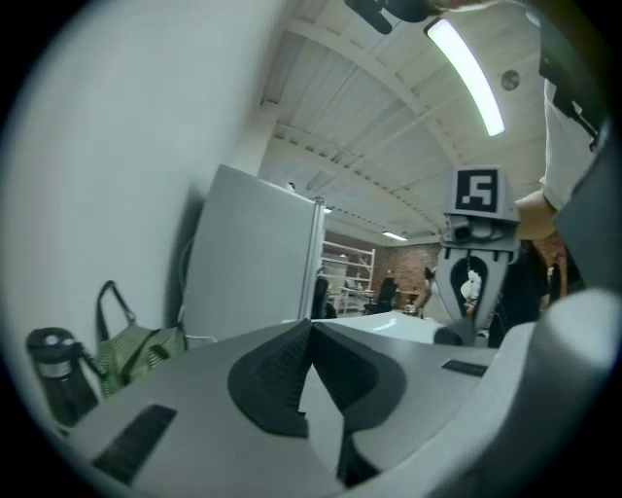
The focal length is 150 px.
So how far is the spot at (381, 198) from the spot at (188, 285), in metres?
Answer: 3.620m
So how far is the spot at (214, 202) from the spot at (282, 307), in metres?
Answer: 0.546m
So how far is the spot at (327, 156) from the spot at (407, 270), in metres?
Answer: 4.825m
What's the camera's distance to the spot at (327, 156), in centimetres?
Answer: 246.6cm
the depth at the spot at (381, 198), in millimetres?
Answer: 3123mm
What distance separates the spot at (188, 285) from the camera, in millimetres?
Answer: 442mm
